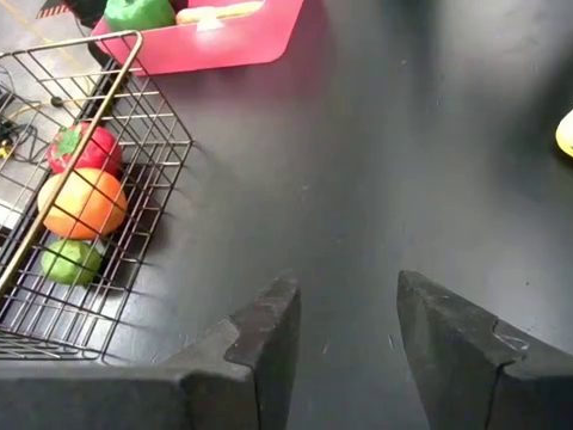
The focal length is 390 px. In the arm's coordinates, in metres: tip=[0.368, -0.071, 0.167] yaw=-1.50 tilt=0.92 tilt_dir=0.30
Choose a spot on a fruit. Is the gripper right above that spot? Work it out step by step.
Fruit: pixel (85, 204)
Where the gripper would land: (407, 378)
Gap right in the picture ≈ -0.265 m
Gap up in the picture ≈ 0.150 m
Picture right, in the arm's axes = (cos(yaw), sin(yaw)) = (cos(-1.50), sin(-1.50)) = (0.071, -0.997)
Picture up, in the arm's axes = (-sin(yaw), cos(yaw)) = (0.997, 0.071)
Move = gap right × picture right + gap up × picture up = -0.265 × (0.071, -0.997) + 0.150 × (0.997, 0.071) = (0.131, 0.275) m
New position = tip + move = (0.368, -0.071) + (0.131, 0.275) = (0.499, 0.204) m
Length of the move = √(0.131² + 0.275²) = 0.305 m
Lined up (within 0.02 m)? 0.305 ≥ 0.02, so no
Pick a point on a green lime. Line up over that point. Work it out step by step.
Green lime: pixel (63, 272)
Where the gripper would land: (407, 378)
Gap right in the picture ≈ -0.293 m
Gap up in the picture ≈ 0.096 m
Picture right, in the arm's axes = (cos(yaw), sin(yaw)) = (cos(-1.50), sin(-1.50)) = (0.071, -0.997)
Picture up, in the arm's axes = (-sin(yaw), cos(yaw)) = (0.997, 0.071)
Move = gap right × picture right + gap up × picture up = -0.293 × (0.071, -0.997) + 0.096 × (0.997, 0.071) = (0.075, 0.299) m
New position = tip + move = (0.368, -0.071) + (0.075, 0.299) = (0.443, 0.228) m
Length of the move = √(0.075² + 0.299²) = 0.308 m
Lined up to begin with (within 0.02 m)? 0.308 ≥ 0.02, so no
